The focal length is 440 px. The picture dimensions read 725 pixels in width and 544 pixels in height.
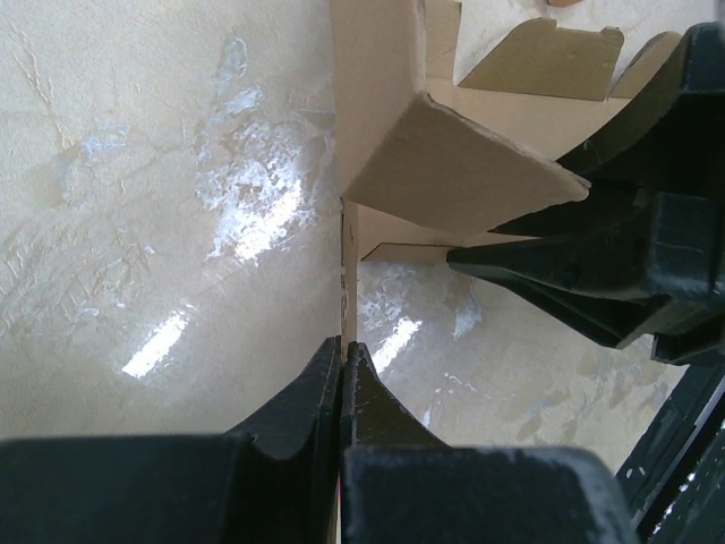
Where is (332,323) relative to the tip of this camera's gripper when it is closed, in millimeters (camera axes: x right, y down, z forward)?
(-12, 1, 90)

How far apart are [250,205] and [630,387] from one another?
253 mm

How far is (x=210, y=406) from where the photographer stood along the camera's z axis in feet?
0.738

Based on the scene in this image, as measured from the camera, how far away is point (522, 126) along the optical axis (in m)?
0.256

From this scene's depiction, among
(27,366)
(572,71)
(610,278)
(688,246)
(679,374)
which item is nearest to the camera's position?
(688,246)

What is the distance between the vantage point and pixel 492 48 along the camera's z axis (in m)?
0.259

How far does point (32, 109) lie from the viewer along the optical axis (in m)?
0.211

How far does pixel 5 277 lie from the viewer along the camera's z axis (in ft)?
0.681

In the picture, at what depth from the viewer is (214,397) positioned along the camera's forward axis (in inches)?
8.87

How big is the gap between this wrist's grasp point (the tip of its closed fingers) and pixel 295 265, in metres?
0.097

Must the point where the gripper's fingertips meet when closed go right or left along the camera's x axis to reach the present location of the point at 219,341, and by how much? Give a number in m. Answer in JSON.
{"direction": "left", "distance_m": 0.069}

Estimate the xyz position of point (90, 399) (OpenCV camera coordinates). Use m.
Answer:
(-0.137, 0.061, 0.214)

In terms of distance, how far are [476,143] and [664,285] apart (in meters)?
0.052

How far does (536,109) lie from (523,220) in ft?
0.349

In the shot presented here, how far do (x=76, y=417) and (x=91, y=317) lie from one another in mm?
49

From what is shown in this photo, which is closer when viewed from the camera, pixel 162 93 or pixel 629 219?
pixel 629 219

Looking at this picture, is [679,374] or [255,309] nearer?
[255,309]

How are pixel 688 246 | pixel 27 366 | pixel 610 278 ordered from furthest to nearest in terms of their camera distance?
pixel 27 366 → pixel 610 278 → pixel 688 246

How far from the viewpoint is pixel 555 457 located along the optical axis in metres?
0.033

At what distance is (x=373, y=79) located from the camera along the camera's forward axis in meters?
0.099

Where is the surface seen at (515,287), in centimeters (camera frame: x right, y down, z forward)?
(6.5, 0.5, 19.7)

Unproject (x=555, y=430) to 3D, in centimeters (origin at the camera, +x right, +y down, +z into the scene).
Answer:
(11.1, 9.3, 26.3)

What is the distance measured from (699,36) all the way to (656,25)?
0.233 m

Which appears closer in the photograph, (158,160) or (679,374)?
(158,160)

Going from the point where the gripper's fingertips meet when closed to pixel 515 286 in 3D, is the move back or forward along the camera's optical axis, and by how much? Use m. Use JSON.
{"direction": "forward", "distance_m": 0.048}

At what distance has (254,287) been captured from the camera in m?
0.230

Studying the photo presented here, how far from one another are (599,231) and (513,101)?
15.8cm
